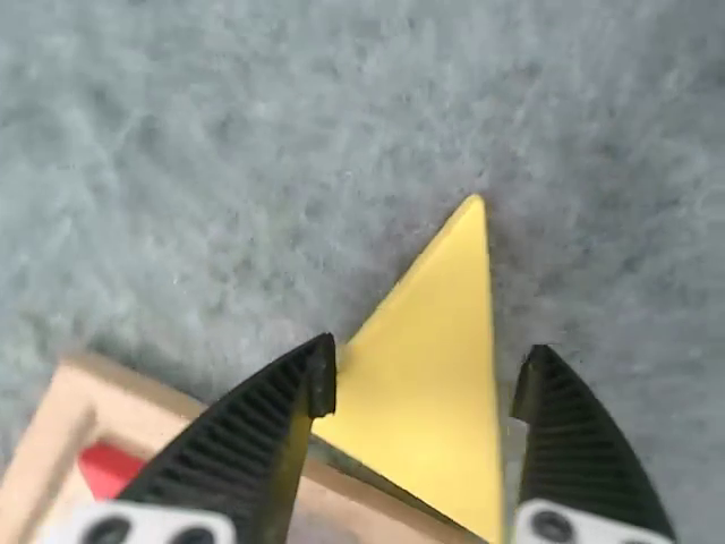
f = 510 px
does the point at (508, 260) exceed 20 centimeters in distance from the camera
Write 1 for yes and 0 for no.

0

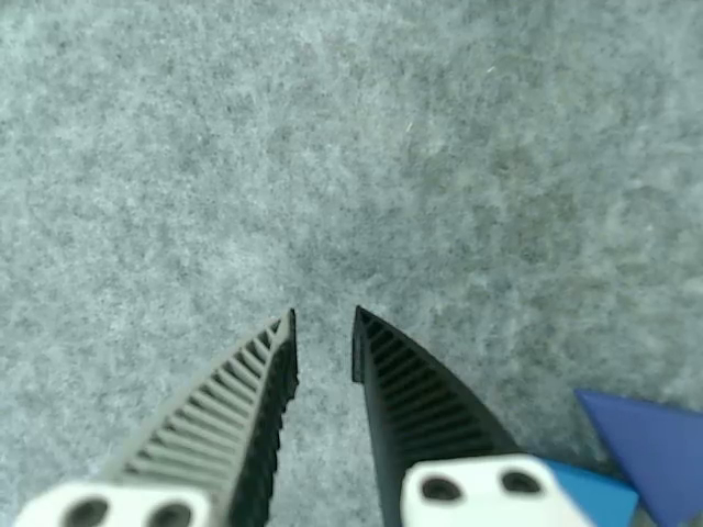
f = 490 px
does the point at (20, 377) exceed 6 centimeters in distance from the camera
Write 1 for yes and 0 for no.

1

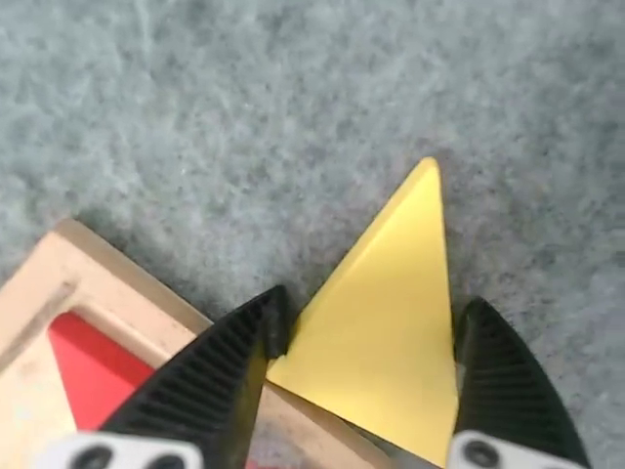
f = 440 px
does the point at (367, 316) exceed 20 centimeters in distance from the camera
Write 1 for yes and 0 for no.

0

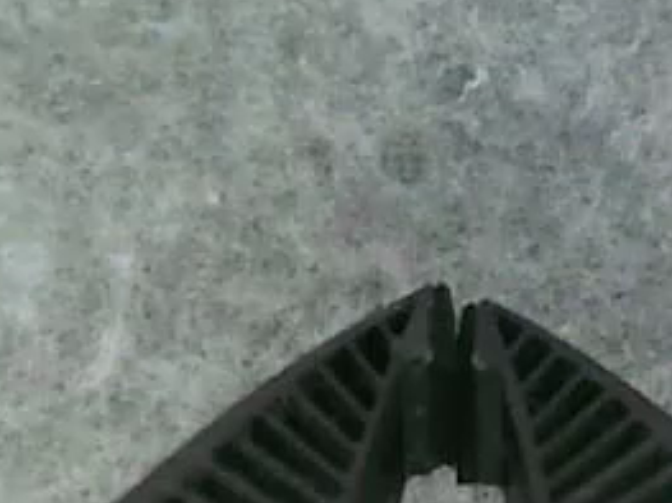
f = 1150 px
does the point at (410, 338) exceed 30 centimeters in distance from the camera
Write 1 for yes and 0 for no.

0

